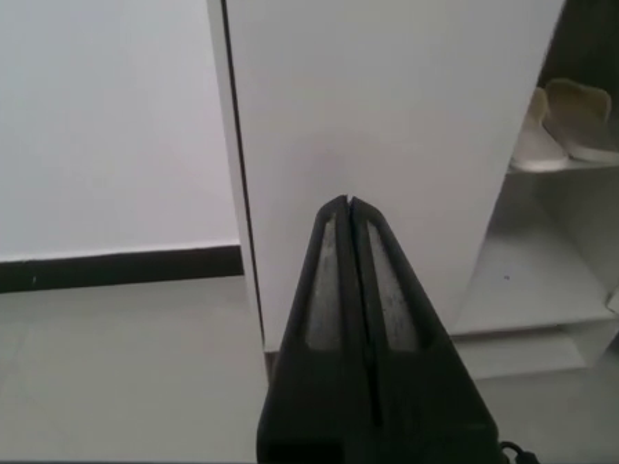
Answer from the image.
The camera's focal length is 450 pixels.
Relative to the camera, the spot at pixel (x=26, y=301) sits at a depth of 81.1 cm.
Relative to the camera, the spot at pixel (x=351, y=147) sits at a depth of 38.6 cm.
Relative to the camera, the spot at pixel (x=188, y=318) sits at a depth of 78.3 cm.
Relative to the camera, the spot at pixel (x=11, y=176) sits at a depth of 68.7 cm.
Relative to the camera, the spot at pixel (x=489, y=310) sits at a depth of 63.4 cm.
Relative to the camera, the spot at pixel (x=587, y=82) sits at a depth of 65.1 cm.
